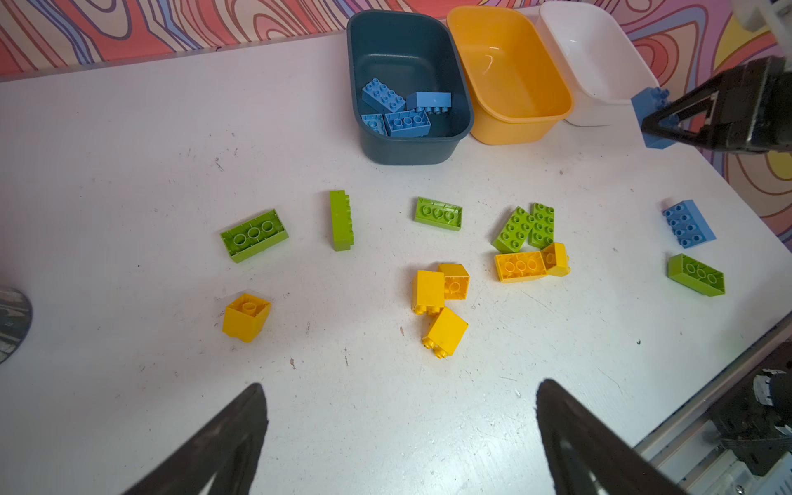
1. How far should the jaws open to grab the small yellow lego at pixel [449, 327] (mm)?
34 mm.
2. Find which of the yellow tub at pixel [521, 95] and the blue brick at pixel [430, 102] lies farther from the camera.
The yellow tub.
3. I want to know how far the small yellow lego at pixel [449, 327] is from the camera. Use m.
0.302 m.
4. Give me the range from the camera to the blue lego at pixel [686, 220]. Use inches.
16.7 in.
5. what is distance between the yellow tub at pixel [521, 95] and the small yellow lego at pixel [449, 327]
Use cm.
42.9 cm.
